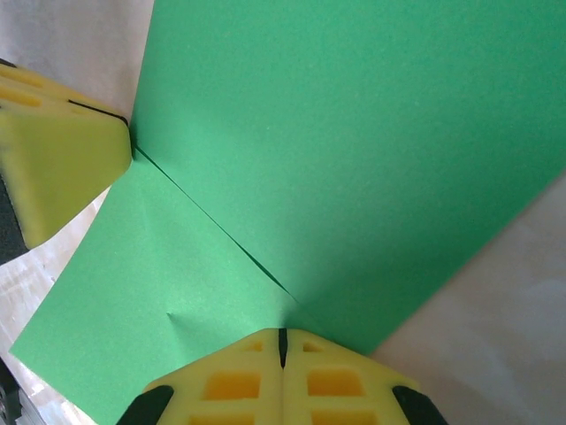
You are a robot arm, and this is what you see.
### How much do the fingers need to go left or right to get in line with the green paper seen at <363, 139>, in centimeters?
1.5cm right.

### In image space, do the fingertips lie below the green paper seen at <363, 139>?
Yes.

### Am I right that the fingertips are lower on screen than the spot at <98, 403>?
No.

